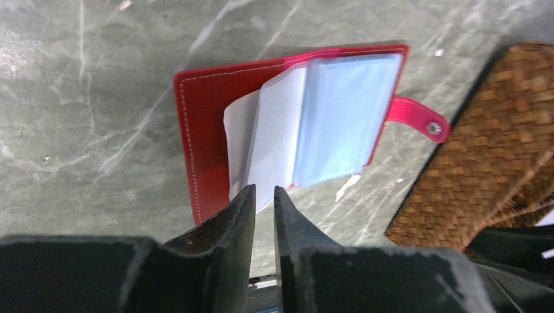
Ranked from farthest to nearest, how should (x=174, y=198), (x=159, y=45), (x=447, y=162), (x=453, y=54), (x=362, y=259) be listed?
(x=447, y=162) > (x=453, y=54) > (x=174, y=198) > (x=159, y=45) > (x=362, y=259)

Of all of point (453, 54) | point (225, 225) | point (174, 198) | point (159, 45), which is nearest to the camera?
point (225, 225)

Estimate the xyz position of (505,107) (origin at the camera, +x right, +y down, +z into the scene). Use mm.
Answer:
(198, -43, 240)

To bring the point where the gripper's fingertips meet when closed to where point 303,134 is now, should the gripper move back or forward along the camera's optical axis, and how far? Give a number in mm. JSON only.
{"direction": "forward", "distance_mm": 38}

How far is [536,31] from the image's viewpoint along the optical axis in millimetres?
268

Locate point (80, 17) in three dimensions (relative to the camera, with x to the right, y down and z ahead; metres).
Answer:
(-0.076, -0.054, 0.107)

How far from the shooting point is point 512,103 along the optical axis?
23.6 centimetres

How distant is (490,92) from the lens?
250mm

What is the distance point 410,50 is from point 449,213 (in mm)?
180

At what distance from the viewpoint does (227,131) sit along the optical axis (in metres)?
0.17

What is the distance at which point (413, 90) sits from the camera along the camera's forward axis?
0.758 ft

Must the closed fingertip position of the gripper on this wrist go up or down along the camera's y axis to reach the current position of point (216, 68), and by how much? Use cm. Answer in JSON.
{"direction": "up", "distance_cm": 6.3}

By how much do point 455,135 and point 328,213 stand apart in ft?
0.49

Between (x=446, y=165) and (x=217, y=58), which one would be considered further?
(x=446, y=165)

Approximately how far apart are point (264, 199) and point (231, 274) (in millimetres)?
138

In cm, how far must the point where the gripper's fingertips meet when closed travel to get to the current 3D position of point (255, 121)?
4.5

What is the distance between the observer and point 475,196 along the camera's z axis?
264mm

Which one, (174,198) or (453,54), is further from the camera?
(453,54)

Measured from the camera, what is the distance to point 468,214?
27.1cm

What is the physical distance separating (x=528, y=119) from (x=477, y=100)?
0.04 m

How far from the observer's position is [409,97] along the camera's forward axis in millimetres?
234

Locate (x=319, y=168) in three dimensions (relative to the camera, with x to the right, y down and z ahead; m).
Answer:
(0.032, 0.008, 0.210)

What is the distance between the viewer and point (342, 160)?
8.50 inches

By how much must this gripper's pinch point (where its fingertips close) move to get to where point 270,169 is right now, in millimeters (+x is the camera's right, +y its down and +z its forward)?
(2, -10, 48)

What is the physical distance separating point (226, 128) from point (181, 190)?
0.05m

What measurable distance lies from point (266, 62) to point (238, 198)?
0.08 meters

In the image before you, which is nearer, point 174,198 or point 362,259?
point 362,259
